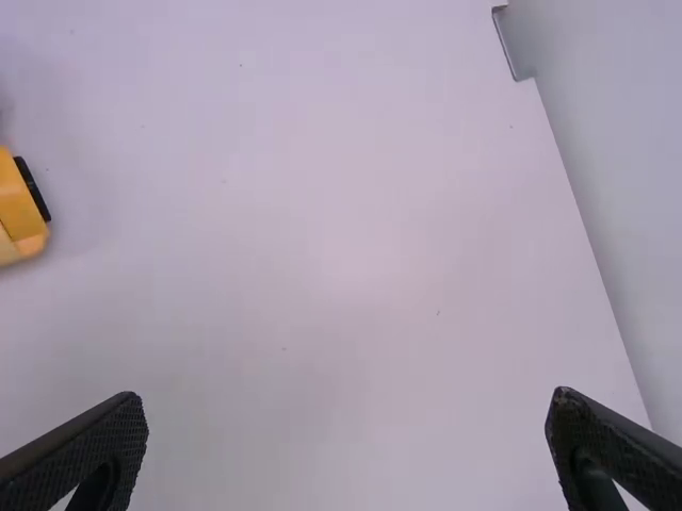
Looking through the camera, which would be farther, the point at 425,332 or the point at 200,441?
the point at 425,332

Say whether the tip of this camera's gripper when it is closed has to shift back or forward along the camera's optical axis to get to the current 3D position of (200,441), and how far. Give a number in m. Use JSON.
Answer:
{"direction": "forward", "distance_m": 0.102}

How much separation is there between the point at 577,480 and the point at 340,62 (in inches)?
9.92

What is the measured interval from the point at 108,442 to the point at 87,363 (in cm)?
11.4

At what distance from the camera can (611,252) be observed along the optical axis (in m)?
0.41

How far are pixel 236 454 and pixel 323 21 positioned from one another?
25.4 centimetres

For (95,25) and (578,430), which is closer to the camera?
(578,430)

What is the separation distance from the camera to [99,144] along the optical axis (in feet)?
0.61

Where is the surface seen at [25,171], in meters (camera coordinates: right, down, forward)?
(-0.117, -0.033, 0.153)

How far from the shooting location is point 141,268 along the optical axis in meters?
0.19

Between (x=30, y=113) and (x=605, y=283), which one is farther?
(x=605, y=283)

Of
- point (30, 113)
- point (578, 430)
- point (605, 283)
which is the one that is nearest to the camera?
point (578, 430)

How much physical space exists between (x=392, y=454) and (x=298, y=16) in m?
0.27

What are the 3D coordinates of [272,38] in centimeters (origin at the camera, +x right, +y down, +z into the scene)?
(-4.0, -12.8, 23.9)

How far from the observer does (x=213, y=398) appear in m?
0.20

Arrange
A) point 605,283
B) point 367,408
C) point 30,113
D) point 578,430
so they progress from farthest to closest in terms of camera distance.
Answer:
1. point 605,283
2. point 367,408
3. point 30,113
4. point 578,430

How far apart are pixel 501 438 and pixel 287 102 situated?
0.27m

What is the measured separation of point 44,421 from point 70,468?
4.90 inches

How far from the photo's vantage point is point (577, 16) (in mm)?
351

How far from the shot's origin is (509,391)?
31.4cm

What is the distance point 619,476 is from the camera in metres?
0.07

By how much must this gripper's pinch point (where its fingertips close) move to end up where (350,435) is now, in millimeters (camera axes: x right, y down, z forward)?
(4, 66, 144)

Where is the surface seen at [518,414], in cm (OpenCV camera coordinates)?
(13.4, 11.7, 31.6)

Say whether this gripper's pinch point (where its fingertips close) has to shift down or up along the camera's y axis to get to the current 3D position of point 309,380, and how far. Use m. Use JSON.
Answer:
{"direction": "down", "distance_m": 0.031}

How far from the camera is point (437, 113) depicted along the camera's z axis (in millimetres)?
305

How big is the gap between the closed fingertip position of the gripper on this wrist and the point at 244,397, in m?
0.13

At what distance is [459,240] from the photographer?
0.30 metres
